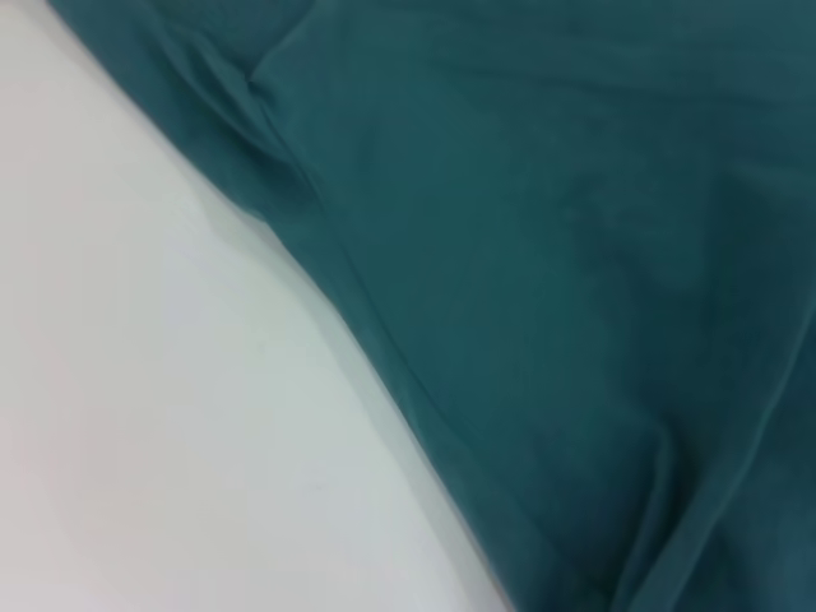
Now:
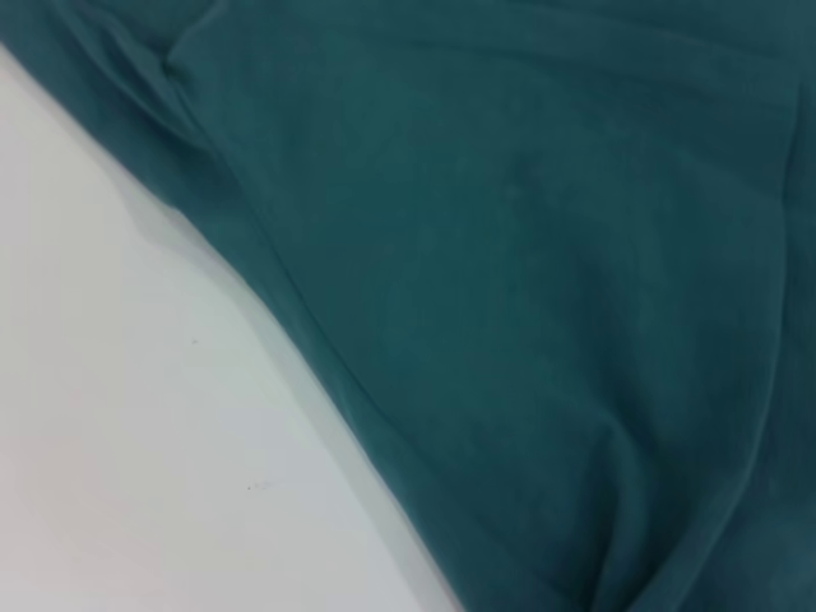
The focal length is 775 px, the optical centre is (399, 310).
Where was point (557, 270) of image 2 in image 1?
[608, 296]
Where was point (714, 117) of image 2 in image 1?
[768, 158]
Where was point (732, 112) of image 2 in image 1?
[785, 154]
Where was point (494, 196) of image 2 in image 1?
[550, 221]
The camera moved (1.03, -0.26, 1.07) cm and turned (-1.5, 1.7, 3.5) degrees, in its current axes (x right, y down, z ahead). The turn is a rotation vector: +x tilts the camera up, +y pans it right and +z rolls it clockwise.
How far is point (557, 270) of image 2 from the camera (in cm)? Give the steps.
In image 1: (608, 296)
Lens distortion: small
Without the rotation = (608, 296) rotated by (1.5, -1.7, -3.5) degrees = (582, 264)
Parallax in x = 582 − 557 = 25 px
Pixels from centre = 582 − 399 = 183 px
Depth = (focal length × move right − pixels from centre × move ahead) ÷ parallax = (775 × 1.03 − 183 × 1.07) ÷ 25 = (798.25 − 195.81) ÷ 25 = 602.44 ÷ 25 = 24.1 cm
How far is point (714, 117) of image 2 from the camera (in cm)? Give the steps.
In image 1: (768, 158)
Lens distortion: small
Without the rotation = (768, 158) rotated by (1.5, -1.7, -3.5) degrees = (732, 118)
Parallax in x = 732 − 714 = 18 px
Pixels from centre = 732 − 399 = 333 px
Depth = (focal length × move right − pixels from centre × move ahead) ÷ parallax = (775 × 1.03 − 333 × 1.07) ÷ 18 = (798.25 − 356.31) ÷ 18 = 441.94 ÷ 18 = 24.6 cm
